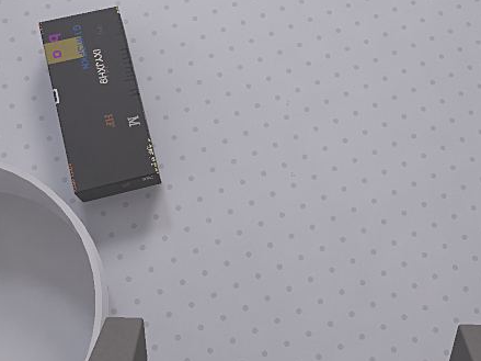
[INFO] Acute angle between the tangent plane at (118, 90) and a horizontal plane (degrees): 0
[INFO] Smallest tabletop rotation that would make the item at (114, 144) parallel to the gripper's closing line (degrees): 74
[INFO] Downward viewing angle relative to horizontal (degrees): 76
